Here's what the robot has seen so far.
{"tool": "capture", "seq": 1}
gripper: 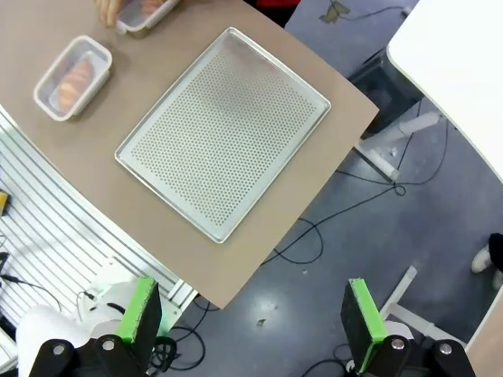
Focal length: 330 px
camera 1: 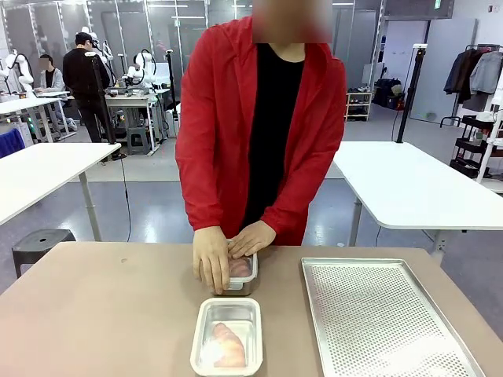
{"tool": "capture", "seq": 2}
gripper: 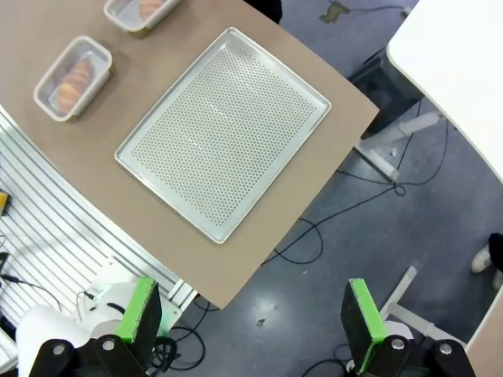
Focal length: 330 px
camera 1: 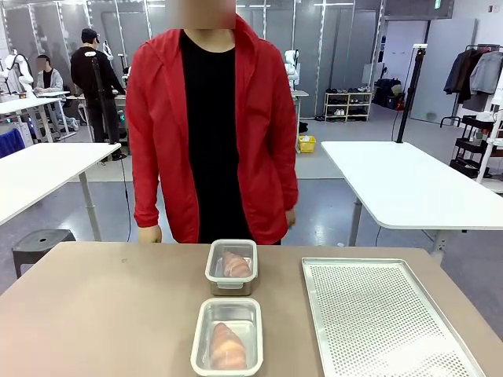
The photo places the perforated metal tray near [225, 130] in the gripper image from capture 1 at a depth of 0.7 meters.
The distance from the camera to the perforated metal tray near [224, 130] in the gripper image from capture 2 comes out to 0.7 meters.
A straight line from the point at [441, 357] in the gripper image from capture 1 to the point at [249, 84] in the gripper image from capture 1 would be 0.7 meters long.
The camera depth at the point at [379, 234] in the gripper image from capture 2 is 1.7 meters.
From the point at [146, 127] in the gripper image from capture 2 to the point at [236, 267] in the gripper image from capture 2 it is 0.4 meters.
